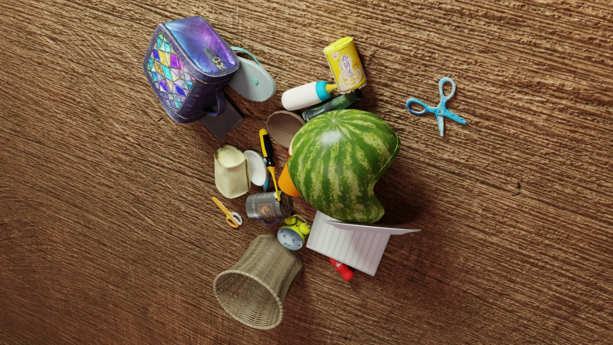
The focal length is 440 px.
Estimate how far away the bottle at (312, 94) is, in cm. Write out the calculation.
Edges: (281, 103), (337, 86)
Actual span across the line of sight ≈ 13.5 cm
Apparent span = √((337 − 281)² + (103 − 86)²) = 59 px
Distance from the camera = focal length × actual span ÷ apparent span = 440 × 13.5 ÷ 59 = 100.7 cm
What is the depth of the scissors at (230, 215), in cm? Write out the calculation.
Edges: (212, 196), (239, 225)
Actual span across the line of sight ≈ 12.5 cm
Apparent span = √((239 − 212)² + (225 − 196)²) = 40 px
Distance from the camera = focal length × actual span ÷ apparent span = 440 × 12.5 ÷ 40 = 137.5 cm
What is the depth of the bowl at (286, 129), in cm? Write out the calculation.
Edges: (296, 113), (277, 143)
Actual span across the line of sight ≈ 8.8 cm
Apparent span = √((296 − 277)² + (143 − 113)²) = 36 px
Distance from the camera = focal length × actual span ÷ apparent span = 440 × 8.8 ÷ 36 = 107.6 cm
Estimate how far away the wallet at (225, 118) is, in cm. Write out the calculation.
Edges: (208, 131), (236, 106)
Actual span across the line of sight ≈ 9.9 cm
Apparent span = √((236 − 208)² + (131 − 106)²) = 38 px
Distance from the camera = focal length × actual span ÷ apparent span = 440 × 9.9 ÷ 38 = 114.6 cm
